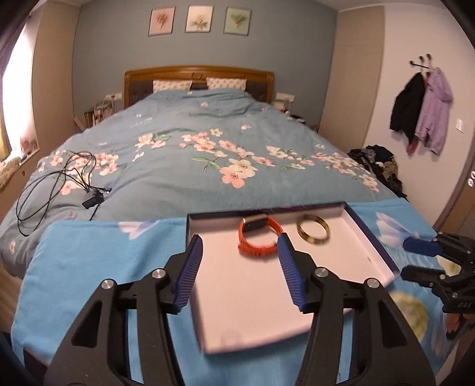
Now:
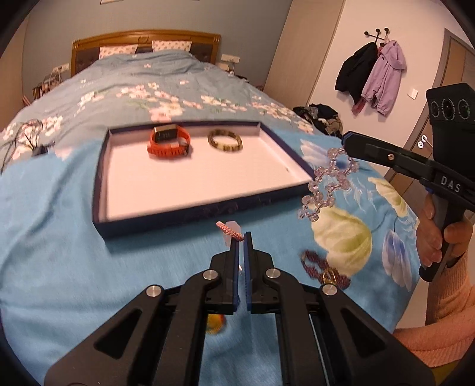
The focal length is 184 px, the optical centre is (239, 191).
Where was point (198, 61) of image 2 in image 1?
[255, 101]
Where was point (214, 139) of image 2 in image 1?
[304, 228]
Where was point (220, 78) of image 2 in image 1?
[280, 122]
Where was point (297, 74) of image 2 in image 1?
[351, 112]
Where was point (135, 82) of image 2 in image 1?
[197, 127]
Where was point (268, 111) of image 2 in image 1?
[334, 164]
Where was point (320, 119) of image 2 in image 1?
[377, 163]
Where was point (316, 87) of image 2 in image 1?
[370, 126]
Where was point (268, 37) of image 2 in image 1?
[319, 74]
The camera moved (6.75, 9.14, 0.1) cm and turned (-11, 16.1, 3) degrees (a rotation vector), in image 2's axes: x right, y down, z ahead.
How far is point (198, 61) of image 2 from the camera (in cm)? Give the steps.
Same point in image 1: (255, 101)
Lens distortion: too large to triangulate
Depth by eye ~ 153.4 cm
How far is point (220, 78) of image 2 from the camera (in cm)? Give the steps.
Same point in image 1: (280, 122)
Lens distortion: too large to triangulate
Depth by eye ~ 120.6 cm
